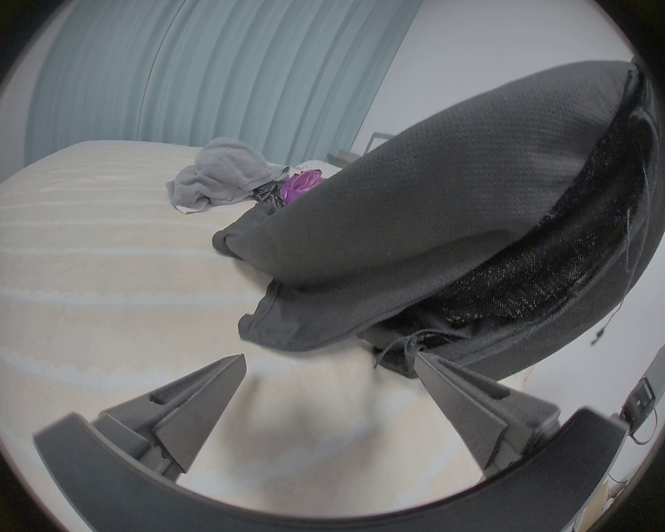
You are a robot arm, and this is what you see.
Behind the surface at (211, 289), at a greater camera distance, sits the surface at (176, 218), by 6.5 centimeters.
The distance between the lens and the surface at (257, 120) is 107.5 centimeters.
Taking depth into account, the surface at (211, 289) and the surface at (343, 393) are 16.4 centimeters apart.
As the crow flies, the surface at (354, 405) to the surface at (176, 218) is 35.0 centimeters.
From the lens, the surface at (313, 104) is about 115.0 centimeters away.
From the lens, the surface at (354, 405) is about 13.3 centimeters away.
From the lens, the surface at (343, 393) is about 14.0 centimeters away.
The depth of the surface at (182, 342) is 11.8 centimeters.
